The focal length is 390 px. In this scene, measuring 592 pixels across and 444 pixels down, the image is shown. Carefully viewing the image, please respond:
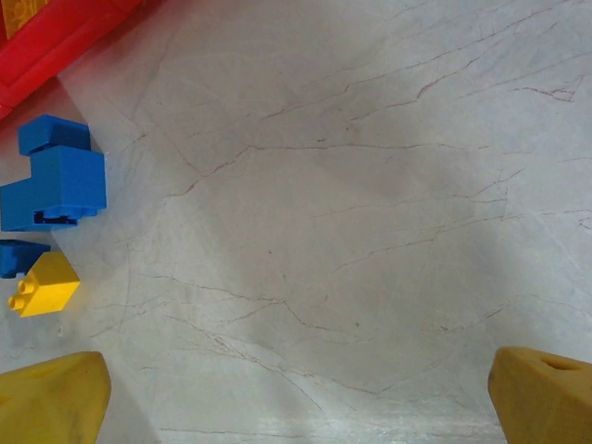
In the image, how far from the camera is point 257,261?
20.8cm

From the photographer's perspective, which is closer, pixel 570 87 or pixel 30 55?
pixel 570 87

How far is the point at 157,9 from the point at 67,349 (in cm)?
24.6

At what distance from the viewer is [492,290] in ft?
0.522

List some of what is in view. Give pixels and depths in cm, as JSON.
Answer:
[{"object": "blue legos", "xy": [57, 176], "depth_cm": 23.6}]

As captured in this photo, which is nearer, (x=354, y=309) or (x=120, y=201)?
(x=354, y=309)

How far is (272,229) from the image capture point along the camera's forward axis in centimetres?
20.5

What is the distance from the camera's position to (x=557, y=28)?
15.2cm

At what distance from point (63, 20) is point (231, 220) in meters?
0.156

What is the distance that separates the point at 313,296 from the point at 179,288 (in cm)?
8.8

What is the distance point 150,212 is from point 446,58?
18.8cm

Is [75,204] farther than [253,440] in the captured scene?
Yes

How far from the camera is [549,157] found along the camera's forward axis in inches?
5.98

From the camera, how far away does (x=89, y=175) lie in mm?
253

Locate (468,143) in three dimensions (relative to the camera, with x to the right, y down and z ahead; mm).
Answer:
(74, -34, 165)

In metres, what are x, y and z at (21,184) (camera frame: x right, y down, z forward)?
(-0.185, -0.025, 0.254)

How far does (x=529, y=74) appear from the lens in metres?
0.156

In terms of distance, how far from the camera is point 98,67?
271 mm
